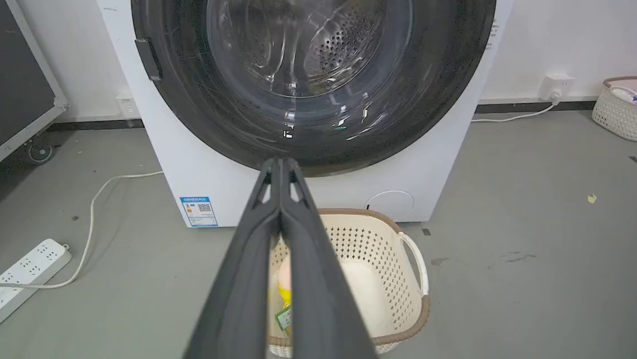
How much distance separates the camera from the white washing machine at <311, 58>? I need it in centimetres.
~47.5 cm

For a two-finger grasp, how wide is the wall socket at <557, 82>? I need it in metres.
~0.105 m

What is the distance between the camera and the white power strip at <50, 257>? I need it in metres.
~0.658 m

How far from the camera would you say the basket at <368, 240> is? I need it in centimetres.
~57.8 cm

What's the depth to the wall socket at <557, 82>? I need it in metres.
~0.967 m

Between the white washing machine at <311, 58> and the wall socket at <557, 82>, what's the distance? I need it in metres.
~1.094 m

